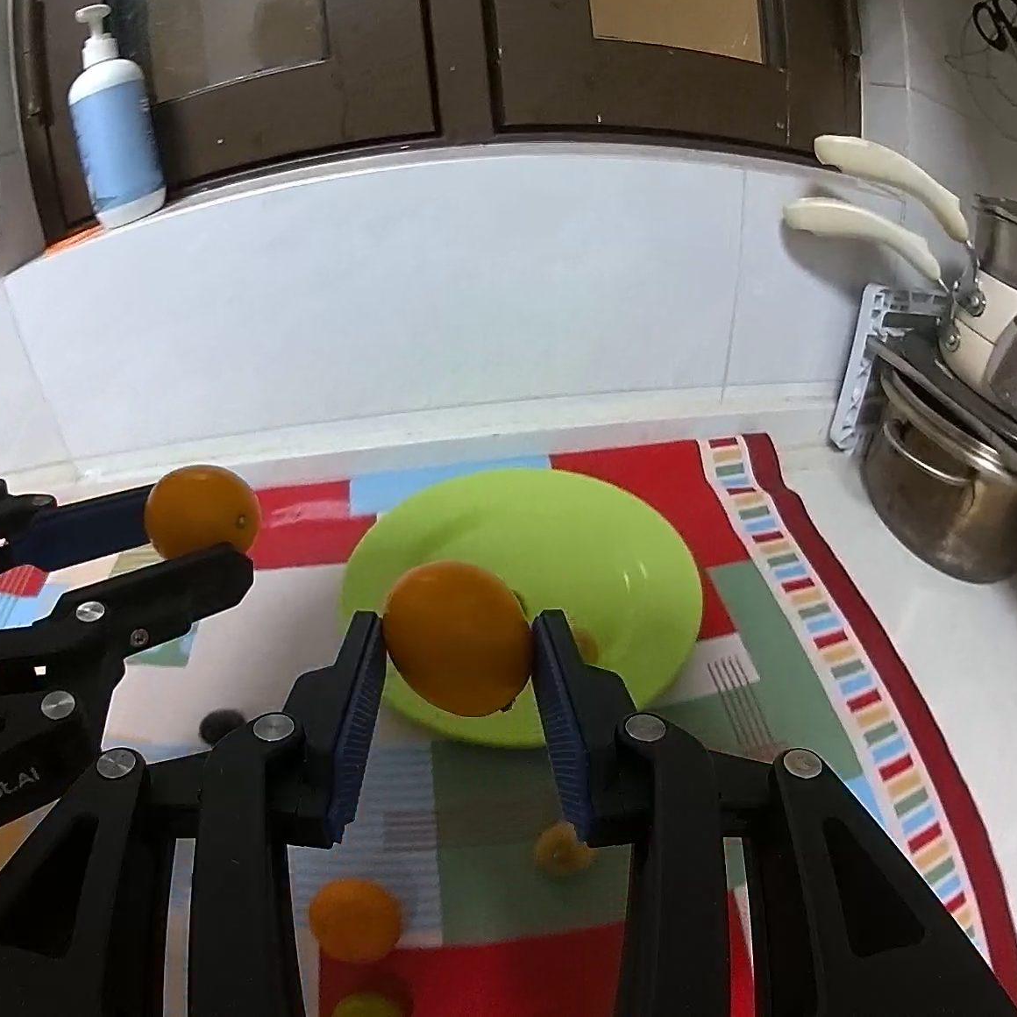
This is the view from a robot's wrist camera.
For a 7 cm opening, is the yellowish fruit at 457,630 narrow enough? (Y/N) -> Y.
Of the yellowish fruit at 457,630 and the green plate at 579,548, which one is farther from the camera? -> green plate
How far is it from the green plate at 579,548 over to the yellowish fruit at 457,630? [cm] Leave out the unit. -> 25.6
